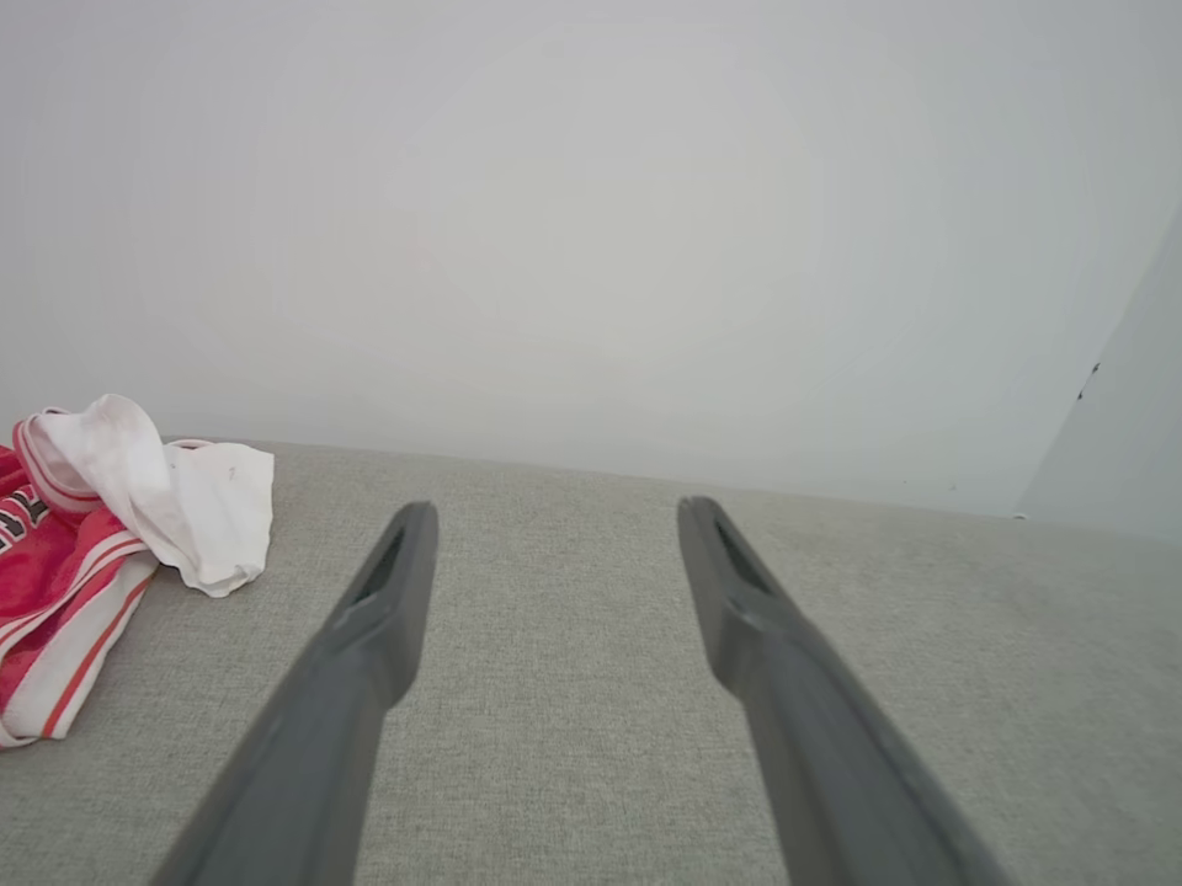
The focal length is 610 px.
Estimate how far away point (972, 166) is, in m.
0.575
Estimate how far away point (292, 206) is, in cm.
49.7
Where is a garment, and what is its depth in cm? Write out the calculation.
Pixel: (184, 490)
Opposite edges: (14, 437), (269, 536)
Size in the image = √((269 - 14)² + (536 - 437)²) = 274 px
True size ≈ 13.2 cm
Depth = focal length × true size / size in the image = 610 × 13.2 / 274 = 29.4 cm
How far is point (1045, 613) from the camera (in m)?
0.334
